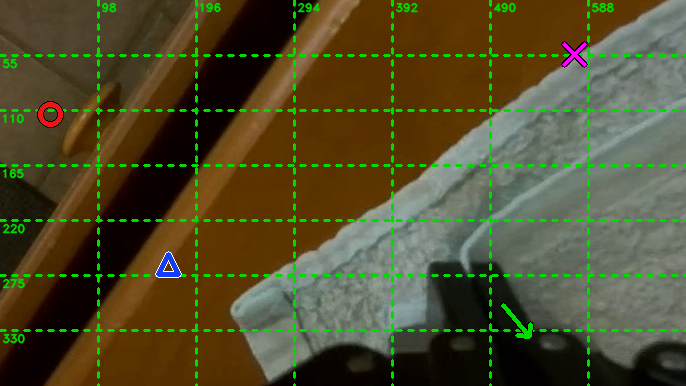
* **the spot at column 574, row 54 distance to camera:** 0.177 m
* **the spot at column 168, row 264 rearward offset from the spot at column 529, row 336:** 0.061 m
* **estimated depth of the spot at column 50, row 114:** 1.085 m
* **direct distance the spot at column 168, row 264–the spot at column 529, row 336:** 0.099 m
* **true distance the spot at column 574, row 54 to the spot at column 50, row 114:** 1.033 m
